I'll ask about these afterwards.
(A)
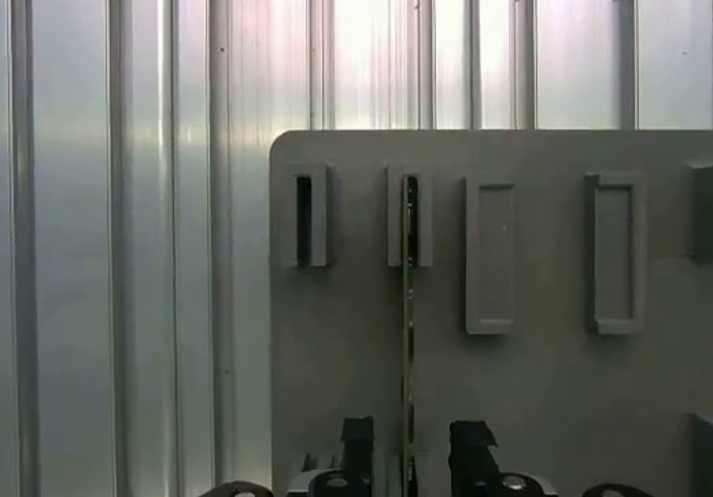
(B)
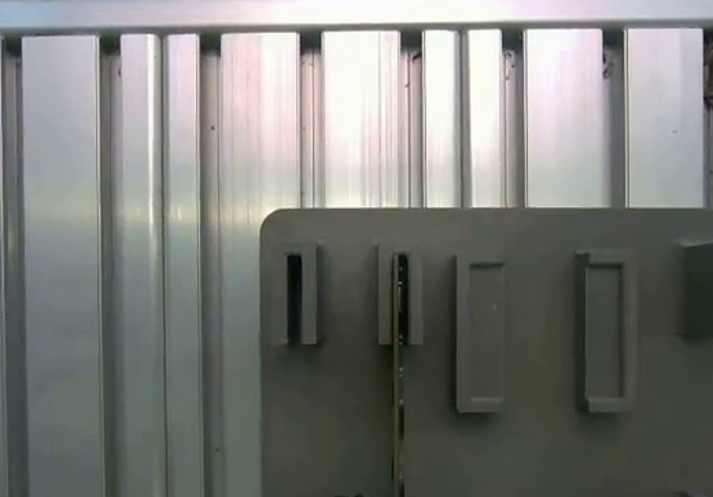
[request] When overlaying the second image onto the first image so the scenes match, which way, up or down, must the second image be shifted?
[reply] up
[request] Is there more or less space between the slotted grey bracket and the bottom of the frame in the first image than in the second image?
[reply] more
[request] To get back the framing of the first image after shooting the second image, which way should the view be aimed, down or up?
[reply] down
